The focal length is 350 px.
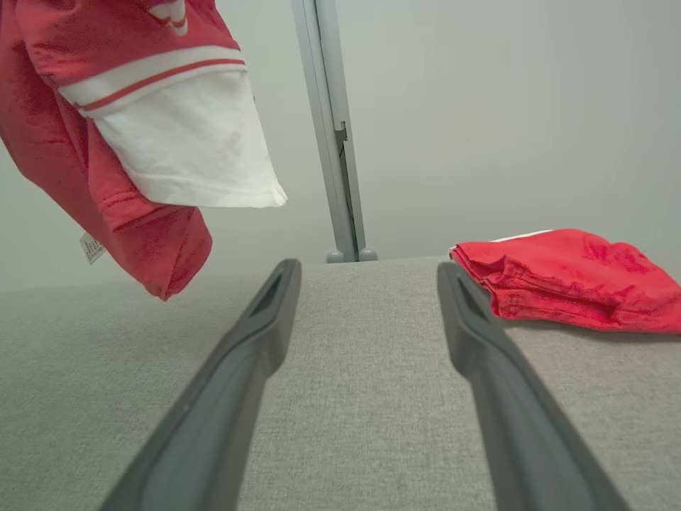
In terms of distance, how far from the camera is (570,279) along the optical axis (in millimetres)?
255

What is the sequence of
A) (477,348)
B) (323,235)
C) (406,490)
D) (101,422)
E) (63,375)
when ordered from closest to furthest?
(477,348), (406,490), (101,422), (63,375), (323,235)

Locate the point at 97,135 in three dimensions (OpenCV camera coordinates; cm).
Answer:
(-13.8, -6.8, 20.6)

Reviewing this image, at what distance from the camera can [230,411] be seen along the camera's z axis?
6.5 cm

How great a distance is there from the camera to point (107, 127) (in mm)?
193

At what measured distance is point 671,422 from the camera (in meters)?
0.182

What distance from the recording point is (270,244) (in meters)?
0.763

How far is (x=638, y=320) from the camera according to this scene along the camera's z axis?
0.753 feet

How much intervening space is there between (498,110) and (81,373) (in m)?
0.656

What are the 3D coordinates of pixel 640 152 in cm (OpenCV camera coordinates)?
(53.1, -18.4, 55.3)

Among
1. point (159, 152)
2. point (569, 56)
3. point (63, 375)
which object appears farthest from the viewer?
point (569, 56)

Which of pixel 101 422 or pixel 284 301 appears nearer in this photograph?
pixel 284 301

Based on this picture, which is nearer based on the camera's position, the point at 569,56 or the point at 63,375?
the point at 63,375

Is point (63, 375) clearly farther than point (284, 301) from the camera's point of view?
Yes

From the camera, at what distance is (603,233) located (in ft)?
2.057

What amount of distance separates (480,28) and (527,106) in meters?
0.148

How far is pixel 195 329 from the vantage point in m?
0.346

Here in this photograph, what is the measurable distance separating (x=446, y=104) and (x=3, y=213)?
39.71 inches

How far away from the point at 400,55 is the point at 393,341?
1.602ft

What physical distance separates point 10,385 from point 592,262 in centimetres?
52.7

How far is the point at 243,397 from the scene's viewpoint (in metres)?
0.068

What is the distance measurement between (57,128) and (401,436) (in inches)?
10.98

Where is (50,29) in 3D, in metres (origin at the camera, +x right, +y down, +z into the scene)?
(-0.144, -0.112, 0.175)
